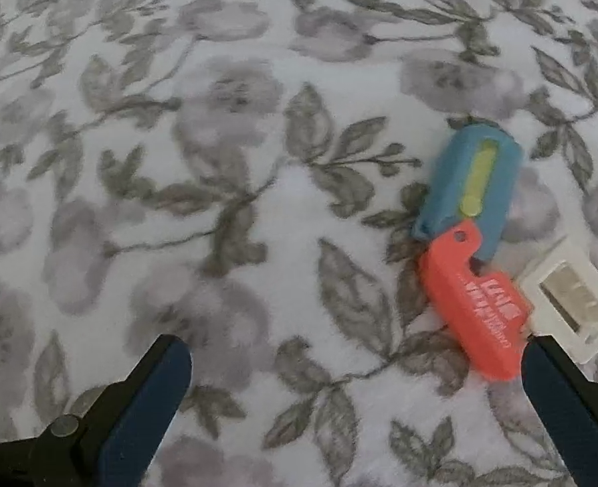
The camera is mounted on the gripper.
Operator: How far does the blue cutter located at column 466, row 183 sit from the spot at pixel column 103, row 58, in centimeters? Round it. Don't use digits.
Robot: twenty-four centimetres
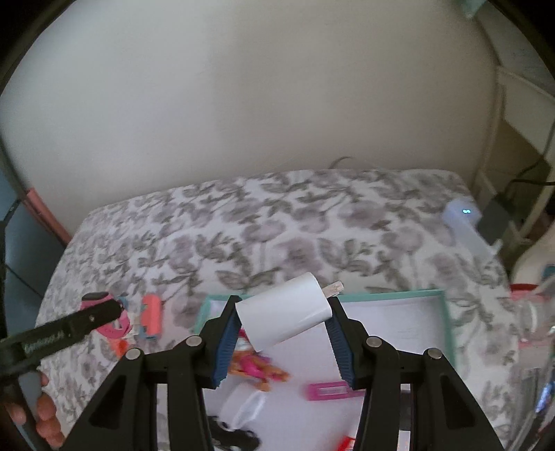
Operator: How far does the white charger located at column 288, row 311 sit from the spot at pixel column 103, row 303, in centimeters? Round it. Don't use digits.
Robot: sixteen centimetres
